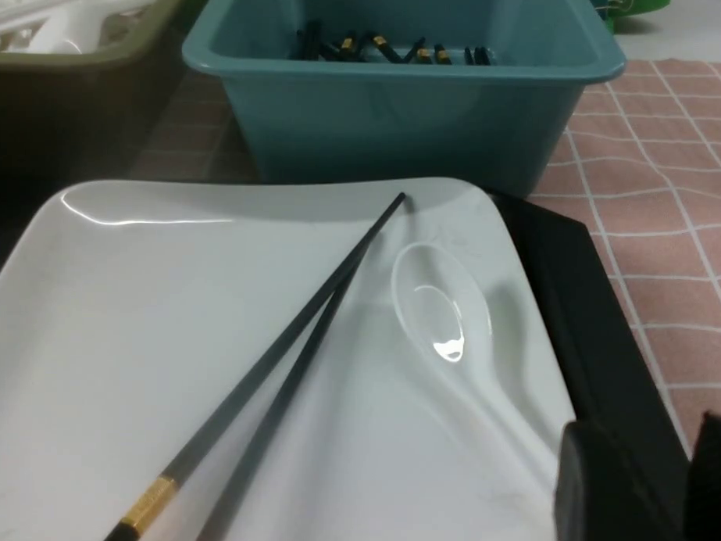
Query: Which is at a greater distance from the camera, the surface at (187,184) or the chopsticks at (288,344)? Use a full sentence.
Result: Of the surface at (187,184) and the chopsticks at (288,344), the camera is farther from the surface at (187,184).
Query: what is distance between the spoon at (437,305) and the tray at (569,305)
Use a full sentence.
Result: The spoon at (437,305) and the tray at (569,305) sit about 6.4 centimetres from each other.
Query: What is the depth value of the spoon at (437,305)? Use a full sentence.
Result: The scene depth at the spoon at (437,305) is 34.2 centimetres.
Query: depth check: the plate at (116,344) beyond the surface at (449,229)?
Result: Nope
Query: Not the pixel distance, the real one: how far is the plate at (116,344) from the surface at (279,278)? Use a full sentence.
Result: The Euclidean distance from the plate at (116,344) to the surface at (279,278) measures 8.2 centimetres.
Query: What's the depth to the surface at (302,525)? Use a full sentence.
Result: Relative to the camera, the surface at (302,525) sits at a depth of 25.3 centimetres.
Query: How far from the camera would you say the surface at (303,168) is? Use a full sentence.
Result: The scene depth at the surface at (303,168) is 42.2 centimetres.
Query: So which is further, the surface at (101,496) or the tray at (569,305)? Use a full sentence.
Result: In this photo, of the surface at (101,496) and the tray at (569,305), the more distant one is the tray at (569,305).
